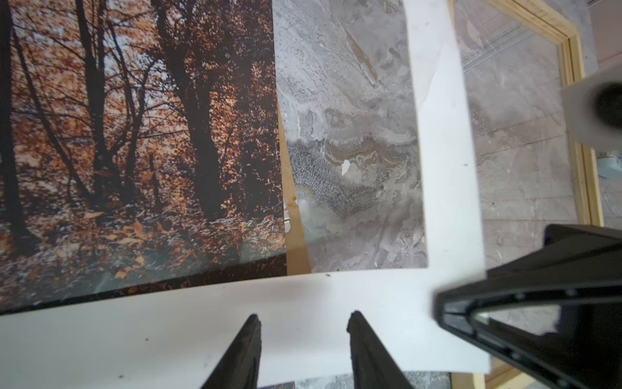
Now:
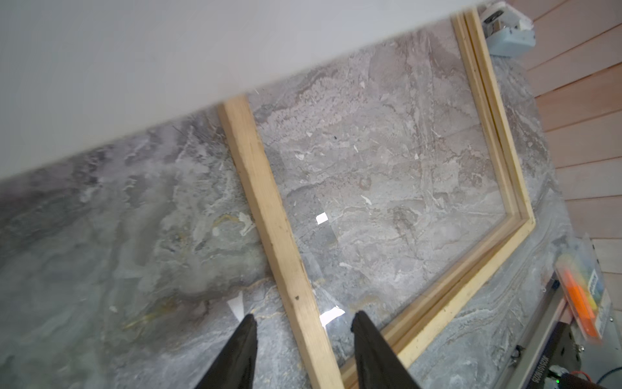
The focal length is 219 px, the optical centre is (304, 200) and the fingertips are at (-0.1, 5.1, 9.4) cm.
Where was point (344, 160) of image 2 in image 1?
[491, 220]
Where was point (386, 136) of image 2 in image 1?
[516, 212]
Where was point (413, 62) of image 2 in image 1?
[540, 164]
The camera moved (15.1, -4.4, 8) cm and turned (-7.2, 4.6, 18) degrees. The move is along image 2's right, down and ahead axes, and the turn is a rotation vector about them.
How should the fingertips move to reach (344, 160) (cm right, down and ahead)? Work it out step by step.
In image 1: (491, 220)
Lens distortion: small
Without the rotation = (491, 220) rotated by (7.2, -4.6, -18) degrees = (458, 139)
Disparity in x = 458 − 344 = 114 px
Pixels from centre = 458 − 304 = 154 px
Depth = (focal length × move right − pixels from centre × move ahead) / disparity = (219 × 15.1 − 154 × 8) / 114 = (3306.9 − 1232) / 114 = 2074.9 / 114 = 18.2 cm
Right of the camera ≈ 3.4 cm
Down from the camera ≈ -3.1 cm
Offset = (right, down, depth) − fingertips = (3.4, -3.1, 18.2) − (-0.1, 5.1, 9.4) = (3.5, -8.2, 8.8) cm
Between the fingers? no
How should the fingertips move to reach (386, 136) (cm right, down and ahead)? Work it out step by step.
In image 1: (516, 212)
Lens distortion: small
Without the rotation = (516, 212) rotated by (7.2, -4.6, -18) degrees = (478, 125)
Disparity in x = 478 − 386 = 92 px
Pixels from centre = 478 − 304 = 174 px
Depth = (focal length × move right − pixels from centre × move ahead) / disparity = (219 × 15.1 − 174 × 8) / 92 = (3306.9 − 1392) / 92 = 1914.9 / 92 = 20.8 cm
Right of the camera ≈ 7.9 cm
Down from the camera ≈ -5.7 cm
Offset = (right, down, depth) − fingertips = (7.9, -5.7, 20.8) − (-0.1, 5.1, 9.4) = (8.0, -10.8, 11.4) cm
Between the fingers? no
